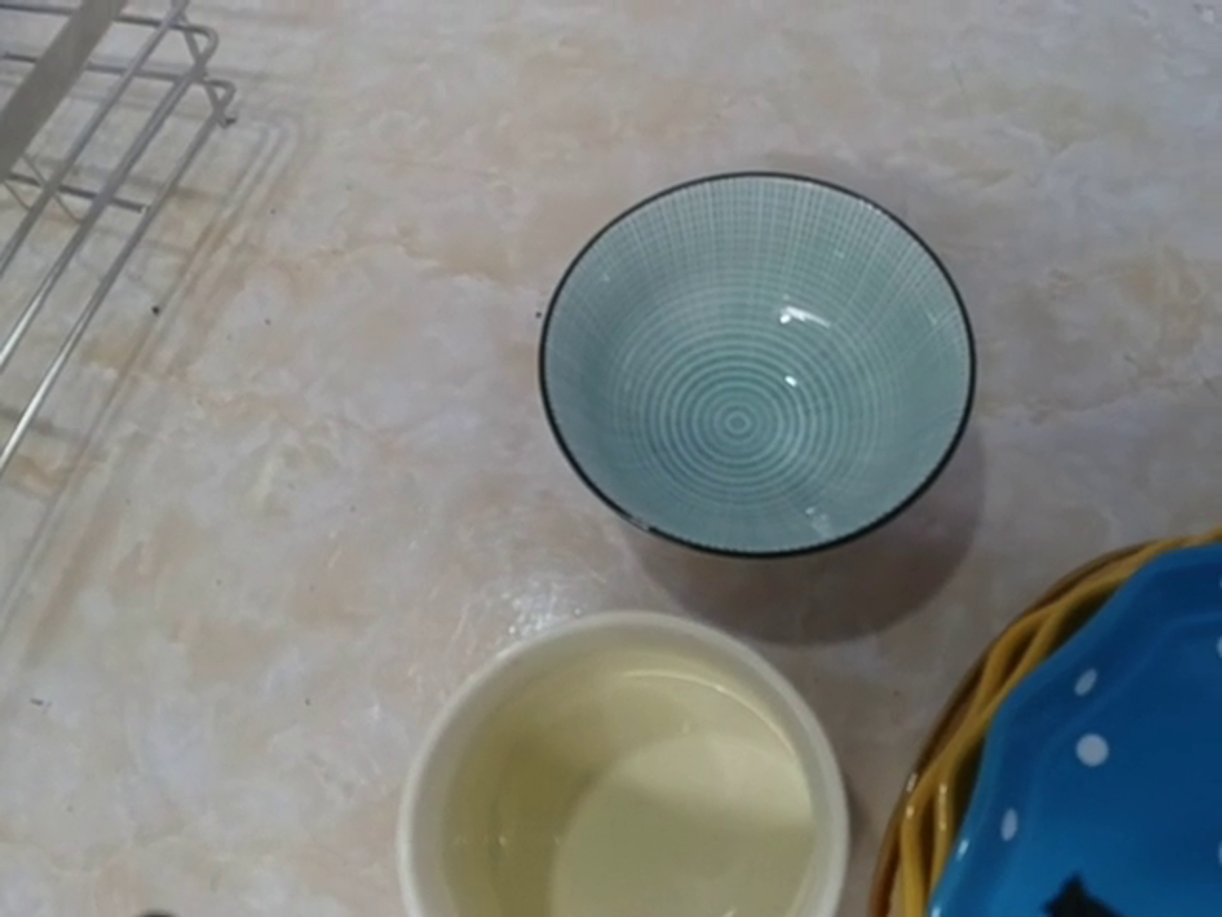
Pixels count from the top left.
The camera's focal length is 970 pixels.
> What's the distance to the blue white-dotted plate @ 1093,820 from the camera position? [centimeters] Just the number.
19.8
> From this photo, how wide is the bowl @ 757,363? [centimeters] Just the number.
11.1
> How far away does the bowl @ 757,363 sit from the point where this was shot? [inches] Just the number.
11.5
